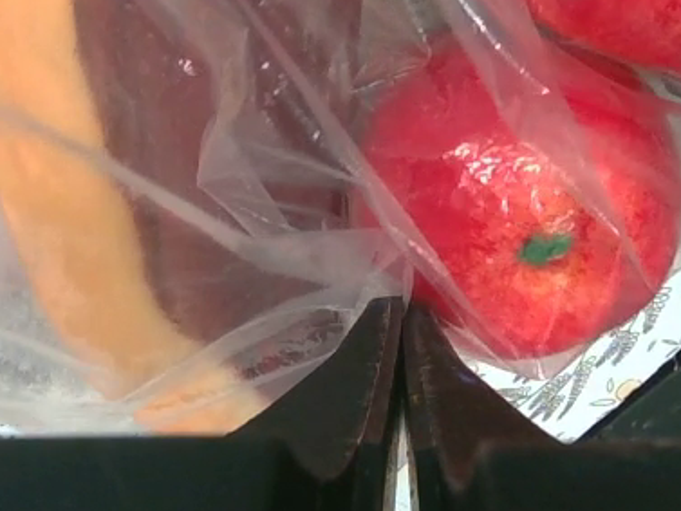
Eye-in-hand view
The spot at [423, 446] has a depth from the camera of 0.075 m.
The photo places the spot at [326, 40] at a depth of 0.161 m.
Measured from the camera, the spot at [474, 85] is 0.132 m away.
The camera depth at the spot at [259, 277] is 0.188 m.
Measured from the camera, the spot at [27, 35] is 0.147 m away.
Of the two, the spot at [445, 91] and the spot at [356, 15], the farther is the spot at [356, 15].
